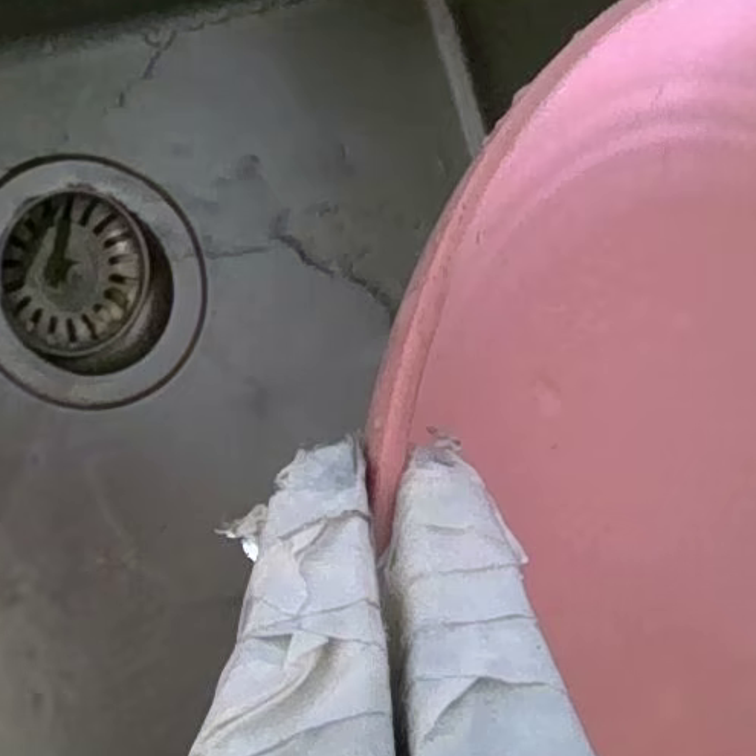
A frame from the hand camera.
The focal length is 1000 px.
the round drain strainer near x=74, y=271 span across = 7.2 centimetres
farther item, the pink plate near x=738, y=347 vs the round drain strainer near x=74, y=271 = the round drain strainer
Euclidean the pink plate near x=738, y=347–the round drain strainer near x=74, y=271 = 35.0 centimetres
